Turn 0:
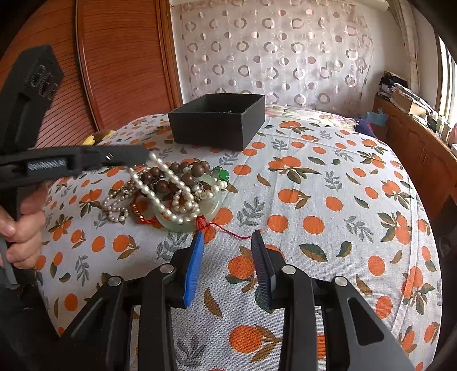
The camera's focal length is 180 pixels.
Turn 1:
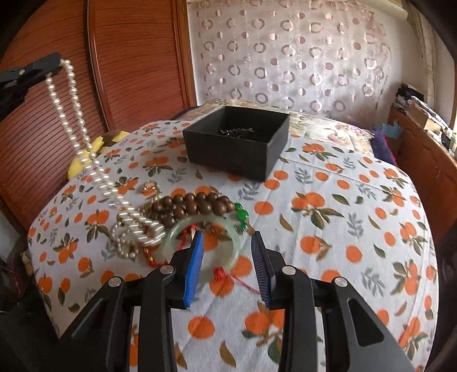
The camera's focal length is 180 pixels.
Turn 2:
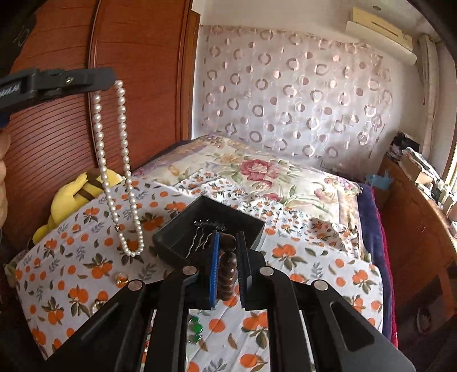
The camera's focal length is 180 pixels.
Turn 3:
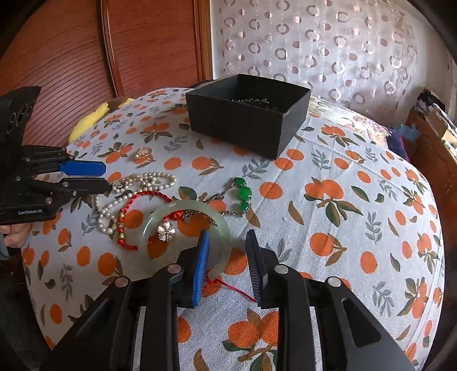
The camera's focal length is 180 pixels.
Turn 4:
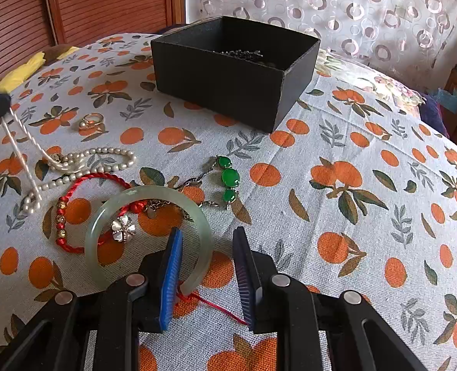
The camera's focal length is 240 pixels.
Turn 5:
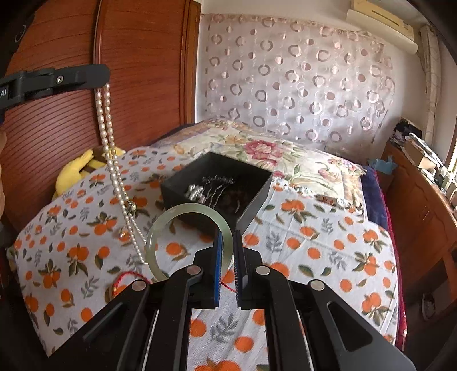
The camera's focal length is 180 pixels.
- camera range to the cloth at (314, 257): 21.6 cm
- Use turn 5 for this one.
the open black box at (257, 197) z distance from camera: 23.3 cm
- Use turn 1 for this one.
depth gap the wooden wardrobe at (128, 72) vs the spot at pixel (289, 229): 53.3 cm
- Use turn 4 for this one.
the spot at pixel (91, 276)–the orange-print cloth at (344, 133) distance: 22.6 cm
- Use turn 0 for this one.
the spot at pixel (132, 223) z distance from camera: 16.5 cm
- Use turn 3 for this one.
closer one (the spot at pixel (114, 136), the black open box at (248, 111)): the black open box at (248, 111)
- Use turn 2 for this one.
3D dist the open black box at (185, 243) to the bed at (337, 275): 27.9 cm
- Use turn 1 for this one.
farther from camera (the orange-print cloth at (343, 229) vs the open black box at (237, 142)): the open black box
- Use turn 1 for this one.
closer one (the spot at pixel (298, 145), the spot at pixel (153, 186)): the spot at pixel (153, 186)
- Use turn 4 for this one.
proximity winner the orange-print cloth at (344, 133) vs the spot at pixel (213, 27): the orange-print cloth at (344, 133)
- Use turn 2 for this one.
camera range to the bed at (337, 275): 24.6 cm
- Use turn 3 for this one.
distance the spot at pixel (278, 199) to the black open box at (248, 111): 8.8 cm
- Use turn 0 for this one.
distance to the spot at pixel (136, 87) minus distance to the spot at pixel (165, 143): 58.9 cm
